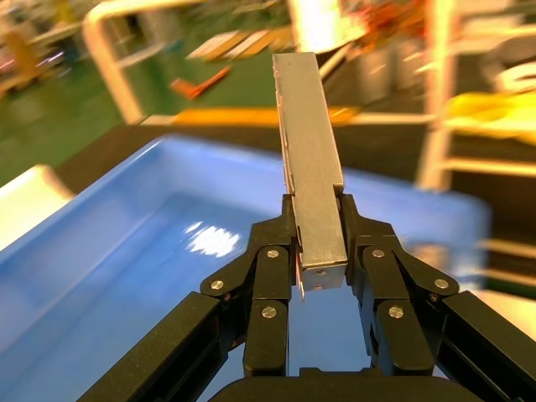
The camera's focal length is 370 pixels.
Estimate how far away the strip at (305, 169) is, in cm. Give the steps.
Actual size: about 2.5 cm
Edge pixels: (285, 172), (340, 166)
Size in pixels = sqrt((340 - 285)^2 + (172 - 166)^2) = 55 px
Distance from the camera = focal length * actual size / size in pixels = 370 * 2.5 / 55 = 16.8 cm
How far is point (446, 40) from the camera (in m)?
0.477
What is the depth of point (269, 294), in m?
0.101
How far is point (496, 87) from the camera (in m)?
0.988
